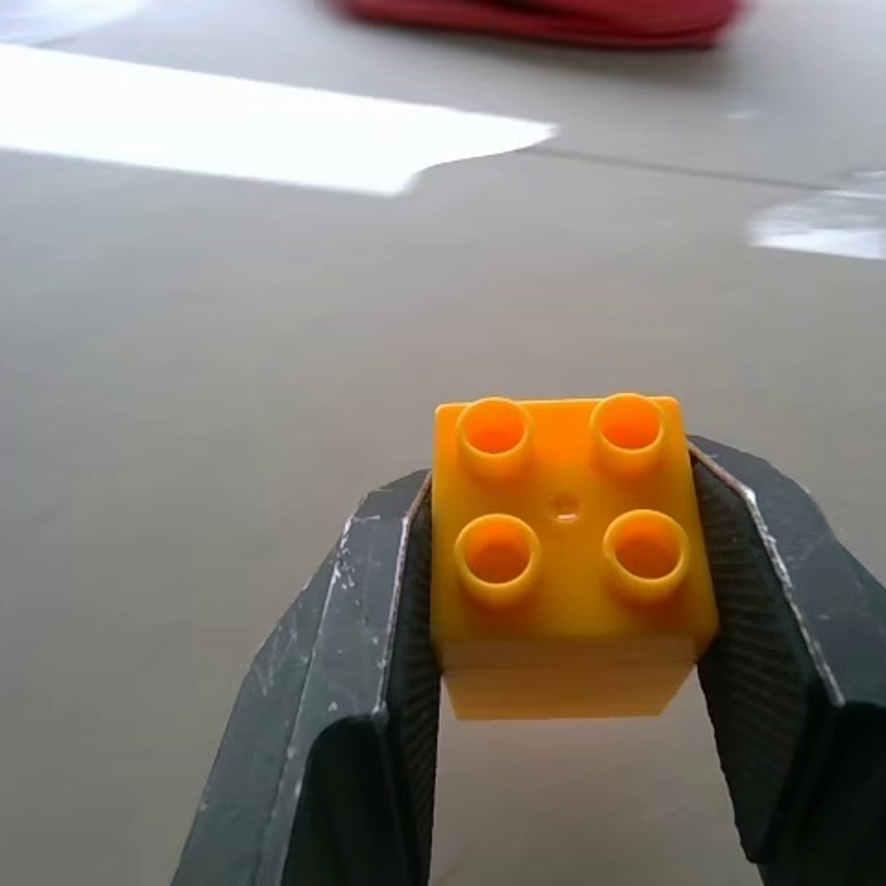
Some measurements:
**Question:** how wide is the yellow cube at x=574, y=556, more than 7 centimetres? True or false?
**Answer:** False

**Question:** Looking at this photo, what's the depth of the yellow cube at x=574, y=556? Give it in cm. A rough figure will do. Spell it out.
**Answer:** Eight centimetres

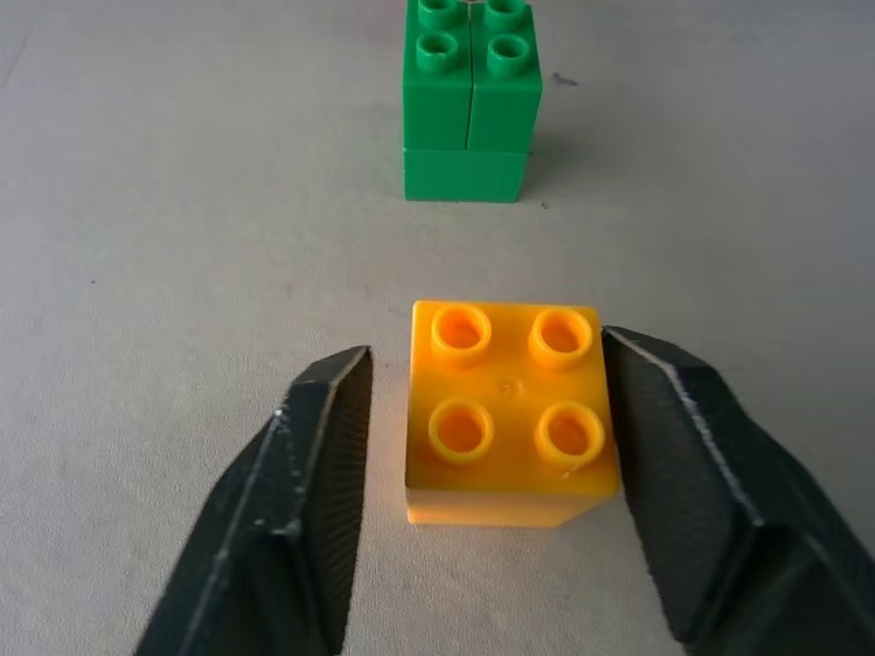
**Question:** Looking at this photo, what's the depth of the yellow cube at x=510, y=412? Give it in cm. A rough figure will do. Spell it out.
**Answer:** Nine centimetres

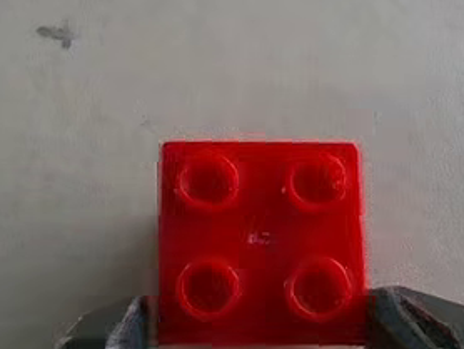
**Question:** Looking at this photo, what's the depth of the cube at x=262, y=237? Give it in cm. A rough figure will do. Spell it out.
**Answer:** Ten centimetres

